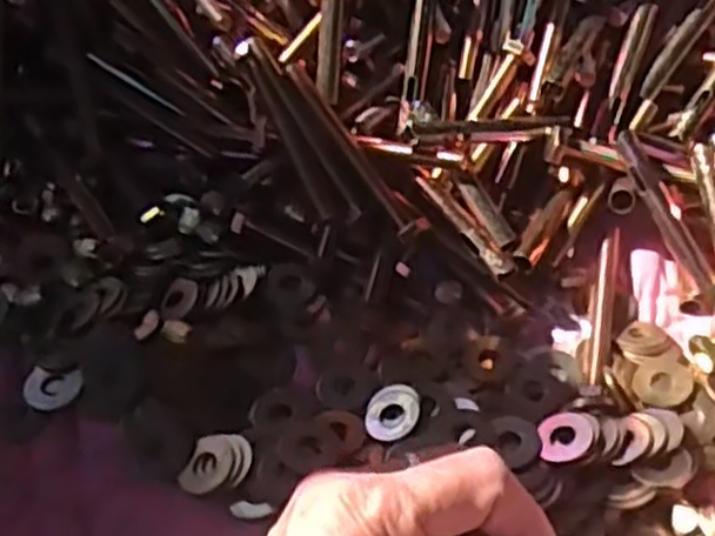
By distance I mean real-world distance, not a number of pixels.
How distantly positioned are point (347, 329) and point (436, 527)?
0.173 meters

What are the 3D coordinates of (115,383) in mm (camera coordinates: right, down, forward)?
(-103, 50, 381)

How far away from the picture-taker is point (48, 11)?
45.9 centimetres

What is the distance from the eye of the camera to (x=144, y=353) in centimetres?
38.8

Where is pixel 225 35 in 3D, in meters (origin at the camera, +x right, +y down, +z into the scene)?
(-0.067, -0.119, 0.455)

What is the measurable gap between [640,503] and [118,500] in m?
0.207

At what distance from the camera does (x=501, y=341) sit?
1.307ft

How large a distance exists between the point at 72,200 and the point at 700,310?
31.1 centimetres

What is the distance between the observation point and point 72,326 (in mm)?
395

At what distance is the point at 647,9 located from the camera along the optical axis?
1.430 feet

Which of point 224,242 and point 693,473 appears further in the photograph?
point 224,242

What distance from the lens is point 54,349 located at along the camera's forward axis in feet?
1.276

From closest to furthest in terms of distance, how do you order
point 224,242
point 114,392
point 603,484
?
point 603,484
point 114,392
point 224,242

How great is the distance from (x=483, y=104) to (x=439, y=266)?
0.281 feet

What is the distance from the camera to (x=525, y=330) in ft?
1.324

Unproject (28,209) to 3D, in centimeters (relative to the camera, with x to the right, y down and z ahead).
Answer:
(-16.1, -2.8, 43.9)

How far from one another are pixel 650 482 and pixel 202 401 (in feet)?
0.617

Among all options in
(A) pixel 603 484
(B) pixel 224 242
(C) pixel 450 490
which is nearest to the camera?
(C) pixel 450 490

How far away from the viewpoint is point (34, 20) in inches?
18.19

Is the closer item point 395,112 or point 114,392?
point 114,392

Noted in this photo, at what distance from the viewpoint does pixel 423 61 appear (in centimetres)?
44.0

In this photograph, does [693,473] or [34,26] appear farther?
[34,26]

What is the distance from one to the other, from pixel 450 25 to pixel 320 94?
0.279ft
